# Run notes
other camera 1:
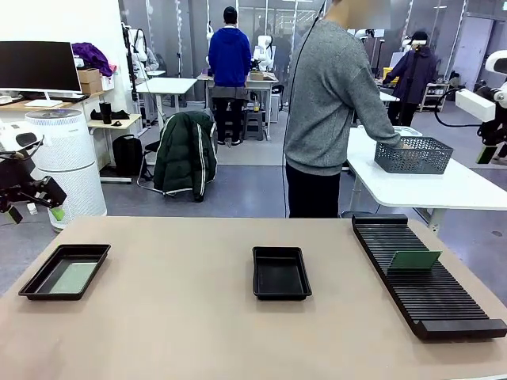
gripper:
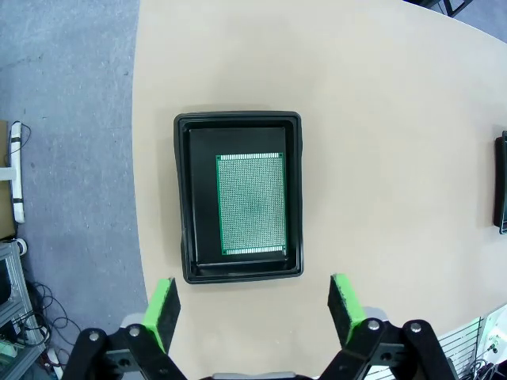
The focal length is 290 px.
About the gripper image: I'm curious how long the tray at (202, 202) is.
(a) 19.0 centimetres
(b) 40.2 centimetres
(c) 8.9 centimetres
a
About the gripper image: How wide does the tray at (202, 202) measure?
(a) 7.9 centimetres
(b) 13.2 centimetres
b
